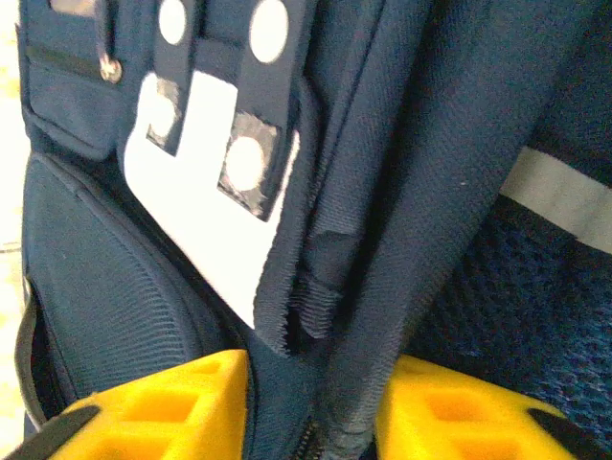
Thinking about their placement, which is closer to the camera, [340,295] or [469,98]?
[469,98]

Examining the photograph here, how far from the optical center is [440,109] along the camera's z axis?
6.5 cm

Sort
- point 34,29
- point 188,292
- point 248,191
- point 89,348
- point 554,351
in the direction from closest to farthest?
point 554,351 < point 248,191 < point 188,292 < point 89,348 < point 34,29

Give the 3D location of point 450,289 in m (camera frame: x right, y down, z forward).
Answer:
(0.033, 0.014, 0.085)

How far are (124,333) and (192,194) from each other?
0.08 meters

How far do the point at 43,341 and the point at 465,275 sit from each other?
0.31 metres

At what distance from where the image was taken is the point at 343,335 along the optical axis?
0.274ft

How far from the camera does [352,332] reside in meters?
0.08

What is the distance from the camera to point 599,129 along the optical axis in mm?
68

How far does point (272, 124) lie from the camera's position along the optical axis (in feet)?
0.30

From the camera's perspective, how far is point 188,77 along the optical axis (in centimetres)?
12.3

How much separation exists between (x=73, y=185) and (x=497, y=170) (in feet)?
0.65

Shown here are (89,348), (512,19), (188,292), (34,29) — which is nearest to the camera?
(512,19)

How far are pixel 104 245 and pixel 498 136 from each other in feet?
0.53

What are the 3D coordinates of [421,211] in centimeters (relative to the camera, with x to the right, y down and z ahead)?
(2.1, -0.3, 6.7)

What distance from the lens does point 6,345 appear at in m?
0.67

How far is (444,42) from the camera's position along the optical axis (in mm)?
64

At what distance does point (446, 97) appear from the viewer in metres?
0.06

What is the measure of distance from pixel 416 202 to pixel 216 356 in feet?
0.18

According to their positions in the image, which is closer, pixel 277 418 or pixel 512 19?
pixel 512 19

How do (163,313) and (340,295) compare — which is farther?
(163,313)

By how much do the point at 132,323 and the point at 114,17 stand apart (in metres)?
0.13

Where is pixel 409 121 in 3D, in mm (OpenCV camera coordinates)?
(20, -21, 70)
